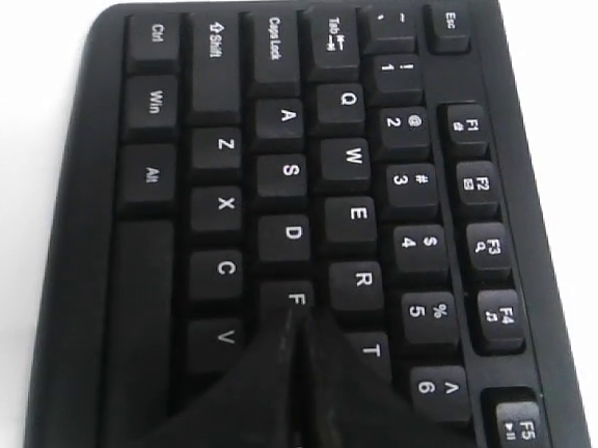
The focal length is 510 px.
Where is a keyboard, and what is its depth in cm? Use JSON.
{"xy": [221, 156], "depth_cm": 15.1}
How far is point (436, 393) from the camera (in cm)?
13.1
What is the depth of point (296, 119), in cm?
15.5
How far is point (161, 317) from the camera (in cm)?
13.6
